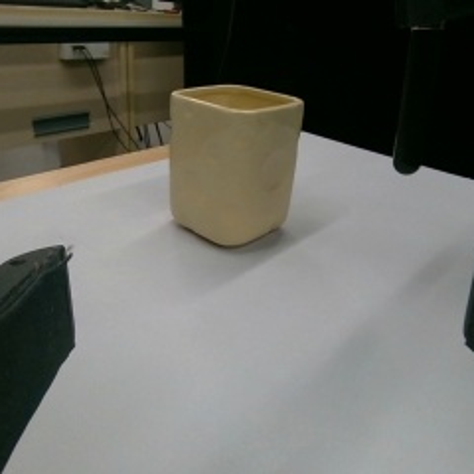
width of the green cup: not in the image
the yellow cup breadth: 100 mm
